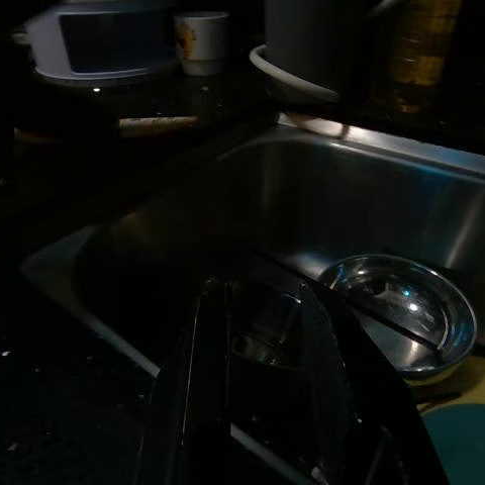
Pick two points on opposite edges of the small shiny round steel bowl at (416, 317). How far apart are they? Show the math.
Physical size ≈ 15.8 cm
Edge pixels: (363, 255), (457, 364)
Size in the image = √((457 - 363)² + (364 - 255)²) = 144 px
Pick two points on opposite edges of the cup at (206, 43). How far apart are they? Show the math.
Physical size ≈ 7.7 cm
Edge pixels: (177, 43), (226, 43)
Size in the image = 226 - 177 = 49 px
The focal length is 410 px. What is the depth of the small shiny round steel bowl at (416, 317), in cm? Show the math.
Depth = focal length × physical size / size in the image = 410 × 15.8 / 144 = 45.0 cm
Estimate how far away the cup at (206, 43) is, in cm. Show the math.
Depth = focal length × physical size / size in the image = 410 × 7.7 / 49 = 64.4 cm
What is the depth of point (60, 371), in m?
0.191
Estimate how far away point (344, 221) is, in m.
0.528
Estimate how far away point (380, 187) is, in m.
0.484
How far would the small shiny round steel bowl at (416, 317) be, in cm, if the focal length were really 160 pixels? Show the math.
Depth = focal length × physical size / size in the image = 160 × 15.8 / 144 = 17.6 cm
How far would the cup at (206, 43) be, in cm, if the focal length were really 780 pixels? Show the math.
Depth = focal length × physical size / size in the image = 780 × 7.7 / 49 = 122.6 cm
